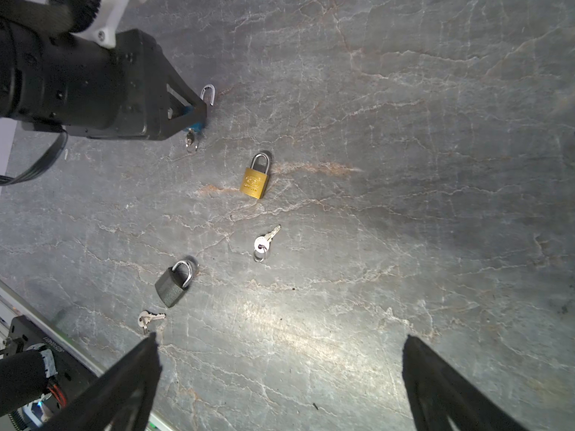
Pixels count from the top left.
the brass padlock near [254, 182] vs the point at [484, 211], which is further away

The brass padlock near [254, 182].

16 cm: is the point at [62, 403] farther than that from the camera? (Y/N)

Y

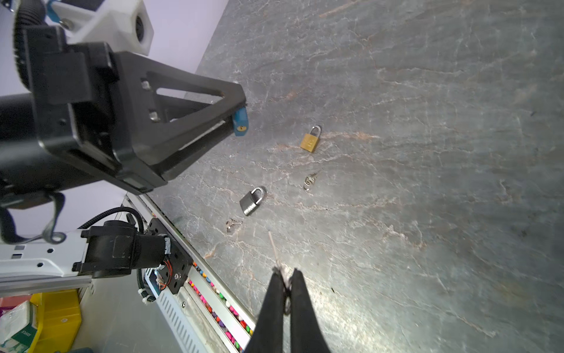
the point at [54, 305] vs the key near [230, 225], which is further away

The point at [54, 305].

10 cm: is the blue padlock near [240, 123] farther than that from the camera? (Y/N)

Y

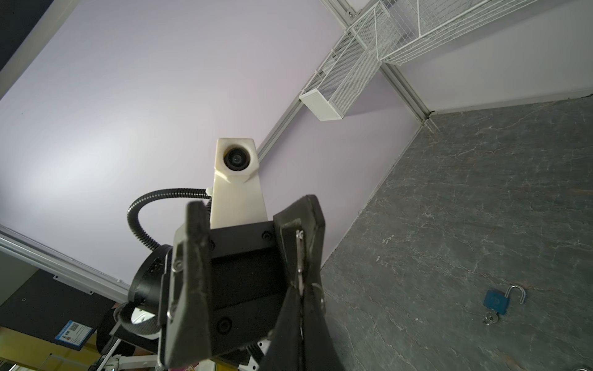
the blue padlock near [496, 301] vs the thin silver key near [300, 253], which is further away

The blue padlock.

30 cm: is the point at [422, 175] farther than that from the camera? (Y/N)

Y

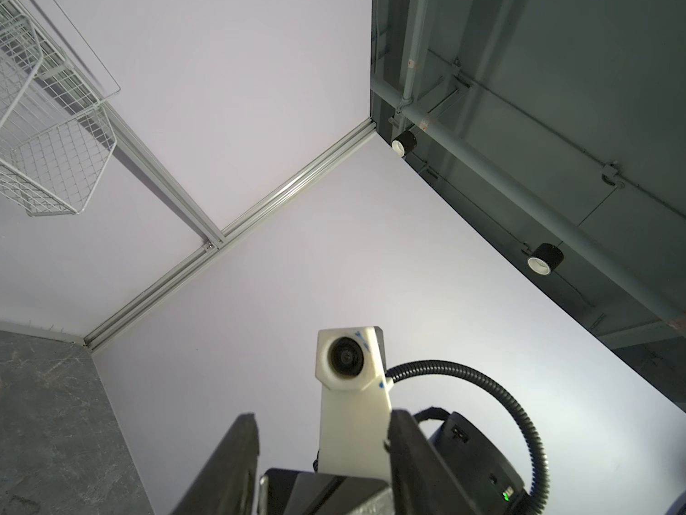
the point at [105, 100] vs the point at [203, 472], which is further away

The point at [105, 100].

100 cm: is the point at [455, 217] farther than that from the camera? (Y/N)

N

